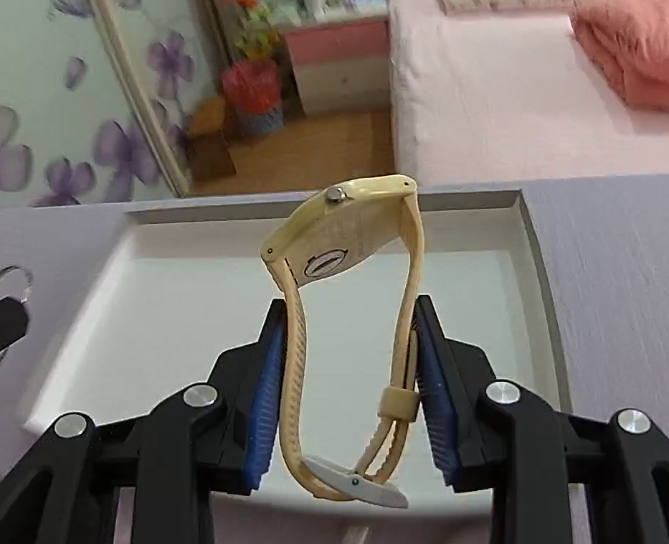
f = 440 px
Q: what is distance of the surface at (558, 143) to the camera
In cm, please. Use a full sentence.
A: The z-distance from the camera to the surface at (558, 143) is 82.8 cm.
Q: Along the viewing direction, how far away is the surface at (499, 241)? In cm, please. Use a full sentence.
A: The z-distance from the camera to the surface at (499, 241) is 29.0 cm.
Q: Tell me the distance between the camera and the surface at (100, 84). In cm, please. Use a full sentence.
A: Measured from the camera, the surface at (100, 84) is 121.1 cm away.
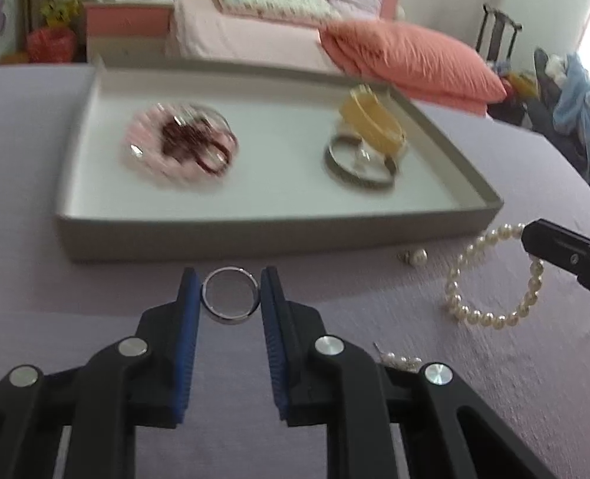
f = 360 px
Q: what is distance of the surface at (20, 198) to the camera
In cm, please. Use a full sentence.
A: The z-distance from the camera to the surface at (20, 198) is 17.8 cm.
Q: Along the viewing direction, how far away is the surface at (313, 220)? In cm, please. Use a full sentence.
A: The z-distance from the camera to the surface at (313, 220) is 19.4 cm.
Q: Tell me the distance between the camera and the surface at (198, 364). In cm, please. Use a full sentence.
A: Measured from the camera, the surface at (198, 364) is 15.8 cm away.
